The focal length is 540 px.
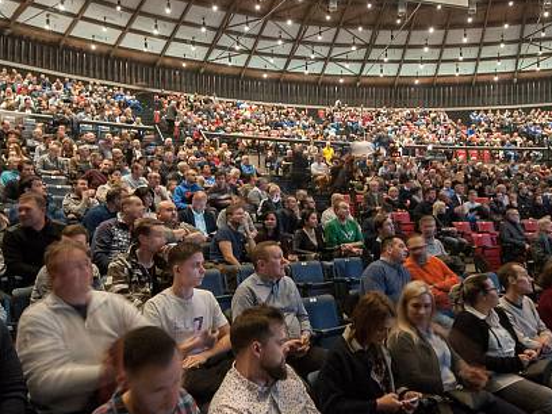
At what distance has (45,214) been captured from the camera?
4.30 meters

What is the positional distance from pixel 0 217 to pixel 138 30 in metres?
20.6

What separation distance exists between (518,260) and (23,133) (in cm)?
968

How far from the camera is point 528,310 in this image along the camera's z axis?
351 centimetres

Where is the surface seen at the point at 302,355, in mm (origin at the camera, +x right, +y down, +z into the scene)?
(163, 860, 3162)

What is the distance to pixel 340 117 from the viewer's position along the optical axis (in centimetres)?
2461

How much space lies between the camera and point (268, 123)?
21321 millimetres

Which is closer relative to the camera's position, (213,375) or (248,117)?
(213,375)

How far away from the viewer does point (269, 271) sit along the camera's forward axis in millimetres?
3345

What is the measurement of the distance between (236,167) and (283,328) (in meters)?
9.59

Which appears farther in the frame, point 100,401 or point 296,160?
point 296,160

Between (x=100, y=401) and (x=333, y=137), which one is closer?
(x=100, y=401)

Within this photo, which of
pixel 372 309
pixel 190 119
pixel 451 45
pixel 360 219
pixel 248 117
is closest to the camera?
pixel 372 309

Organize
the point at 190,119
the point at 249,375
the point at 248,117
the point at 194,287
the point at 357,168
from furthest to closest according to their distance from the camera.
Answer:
the point at 248,117
the point at 190,119
the point at 357,168
the point at 194,287
the point at 249,375

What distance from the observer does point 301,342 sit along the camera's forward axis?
3019mm

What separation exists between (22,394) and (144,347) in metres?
0.88

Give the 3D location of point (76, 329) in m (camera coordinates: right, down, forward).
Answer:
(-0.78, 0.48, 2.24)

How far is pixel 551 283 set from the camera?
3862mm

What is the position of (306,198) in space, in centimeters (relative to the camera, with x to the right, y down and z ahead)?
(47, -13, 796)

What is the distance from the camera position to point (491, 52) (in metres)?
26.8

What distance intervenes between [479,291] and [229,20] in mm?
23710

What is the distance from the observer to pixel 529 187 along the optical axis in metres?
11.7

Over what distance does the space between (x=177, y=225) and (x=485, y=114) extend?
2382cm
